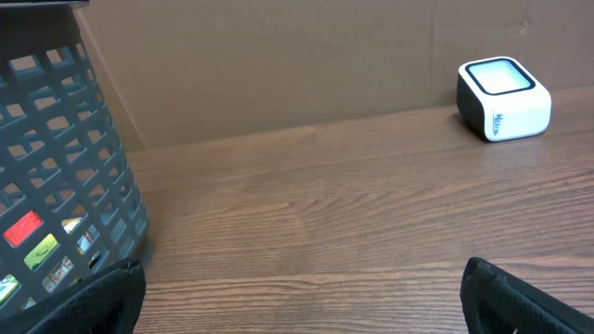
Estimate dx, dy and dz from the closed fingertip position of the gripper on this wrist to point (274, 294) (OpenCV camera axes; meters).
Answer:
(-0.022, 0.089, 0.195)

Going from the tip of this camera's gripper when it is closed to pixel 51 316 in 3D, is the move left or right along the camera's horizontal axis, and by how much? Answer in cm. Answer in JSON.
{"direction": "left", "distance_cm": 4.8}

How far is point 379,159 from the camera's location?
0.465 m

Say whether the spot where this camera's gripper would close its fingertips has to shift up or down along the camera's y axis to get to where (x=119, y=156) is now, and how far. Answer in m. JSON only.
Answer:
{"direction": "up", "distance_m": 0.046}

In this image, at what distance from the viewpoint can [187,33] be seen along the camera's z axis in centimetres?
59.2

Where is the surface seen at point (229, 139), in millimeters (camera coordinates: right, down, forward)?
(-147, -61, 650)

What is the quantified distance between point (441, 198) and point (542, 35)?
39.1cm

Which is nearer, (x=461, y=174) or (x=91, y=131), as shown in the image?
(x=91, y=131)

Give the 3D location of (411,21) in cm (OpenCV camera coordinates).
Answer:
(19.9, -25.6, 52.4)

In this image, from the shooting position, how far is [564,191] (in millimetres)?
330

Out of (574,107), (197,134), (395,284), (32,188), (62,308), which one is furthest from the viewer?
(197,134)

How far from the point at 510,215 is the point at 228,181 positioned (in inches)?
15.15

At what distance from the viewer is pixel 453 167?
16.10 inches

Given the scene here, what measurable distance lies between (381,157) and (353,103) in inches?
7.28

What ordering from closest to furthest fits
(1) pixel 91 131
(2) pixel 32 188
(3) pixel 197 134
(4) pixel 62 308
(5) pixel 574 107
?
1. (4) pixel 62 308
2. (2) pixel 32 188
3. (1) pixel 91 131
4. (5) pixel 574 107
5. (3) pixel 197 134

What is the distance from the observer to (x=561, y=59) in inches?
20.76

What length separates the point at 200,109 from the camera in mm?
673

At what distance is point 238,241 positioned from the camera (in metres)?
0.365

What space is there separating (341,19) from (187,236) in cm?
44.4

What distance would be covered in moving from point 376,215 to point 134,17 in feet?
1.959

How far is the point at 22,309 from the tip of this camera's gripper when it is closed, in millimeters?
219

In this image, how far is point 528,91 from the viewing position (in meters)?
0.419

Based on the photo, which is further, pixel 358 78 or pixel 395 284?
pixel 358 78

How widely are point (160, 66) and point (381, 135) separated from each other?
0.480 meters

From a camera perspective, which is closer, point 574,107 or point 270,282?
point 270,282

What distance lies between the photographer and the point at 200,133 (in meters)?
0.703

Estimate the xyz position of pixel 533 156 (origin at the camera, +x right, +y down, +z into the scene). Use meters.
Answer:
(0.312, -0.016, 0.396)
